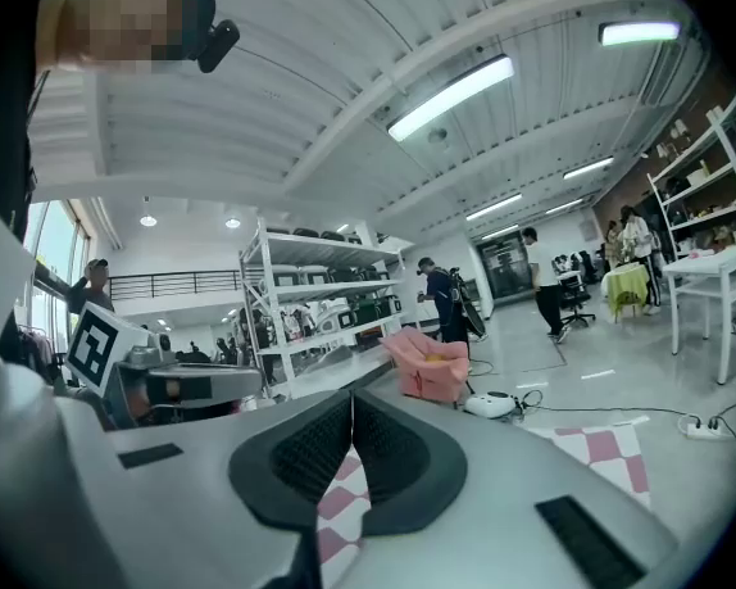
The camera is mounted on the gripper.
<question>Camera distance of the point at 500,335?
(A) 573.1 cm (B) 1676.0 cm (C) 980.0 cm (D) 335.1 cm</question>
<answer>D</answer>
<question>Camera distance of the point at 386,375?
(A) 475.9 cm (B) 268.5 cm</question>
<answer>B</answer>
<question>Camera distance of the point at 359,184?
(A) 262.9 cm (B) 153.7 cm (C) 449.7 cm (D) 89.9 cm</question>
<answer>A</answer>
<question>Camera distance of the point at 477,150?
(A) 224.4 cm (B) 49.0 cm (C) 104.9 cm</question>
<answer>A</answer>
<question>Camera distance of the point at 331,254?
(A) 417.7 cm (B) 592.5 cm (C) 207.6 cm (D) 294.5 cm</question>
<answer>C</answer>
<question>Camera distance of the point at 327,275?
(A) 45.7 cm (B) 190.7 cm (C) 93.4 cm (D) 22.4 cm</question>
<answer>B</answer>
